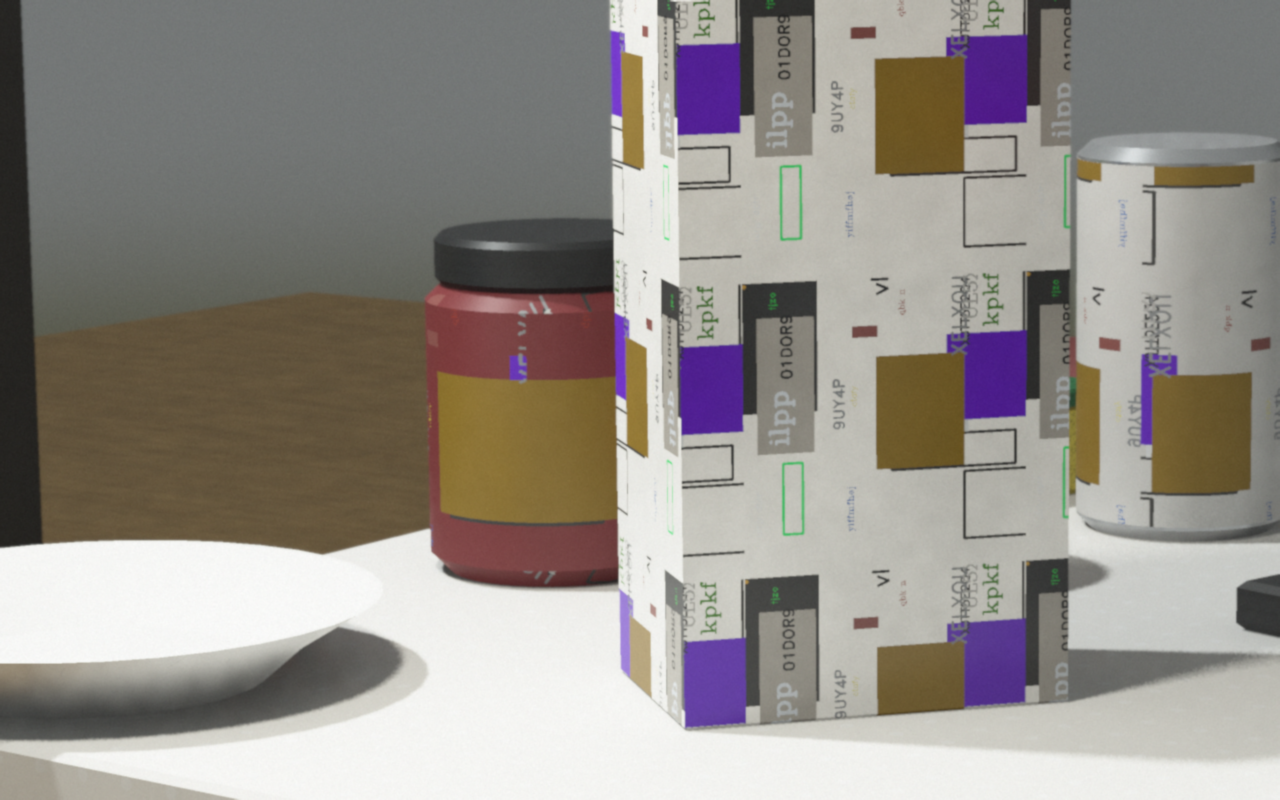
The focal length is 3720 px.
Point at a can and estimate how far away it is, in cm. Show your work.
Pixel: (1178, 335)
Opposite edges: (1178, 133), (1178, 540)
Apparent size = 540 - 133 = 407 px
Real size ≈ 12.7 cm
Depth = focal length · real size / apparent size = 3720 · 12.7 / 407 = 116.1 cm
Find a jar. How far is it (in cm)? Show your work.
Pixel: (524, 402)
Opposite edges: (518, 219), (524, 586)
Apparent size = √((524 - 518)² + (586 - 219)²) = 367 px
Real size ≈ 11.3 cm
Depth = focal length · real size / apparent size = 3720 · 11.3 / 367 = 114.5 cm
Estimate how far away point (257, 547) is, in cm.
105.5
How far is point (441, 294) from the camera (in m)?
1.105
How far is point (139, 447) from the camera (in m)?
5.542
